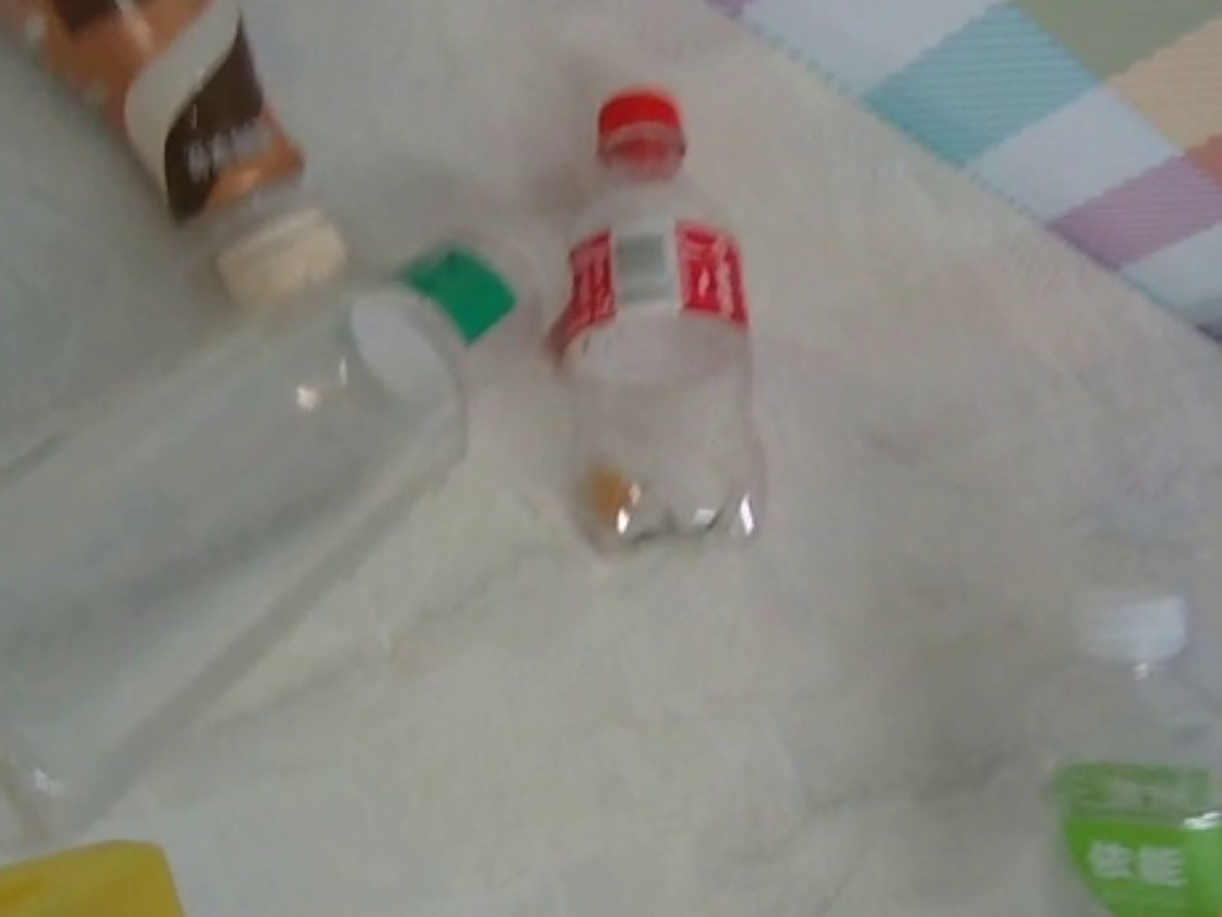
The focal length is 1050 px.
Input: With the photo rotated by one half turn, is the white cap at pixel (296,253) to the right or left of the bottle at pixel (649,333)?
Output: right
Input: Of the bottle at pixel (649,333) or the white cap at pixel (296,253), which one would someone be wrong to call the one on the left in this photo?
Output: the bottle
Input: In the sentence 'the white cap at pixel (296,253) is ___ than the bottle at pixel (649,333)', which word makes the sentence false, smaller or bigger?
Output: bigger
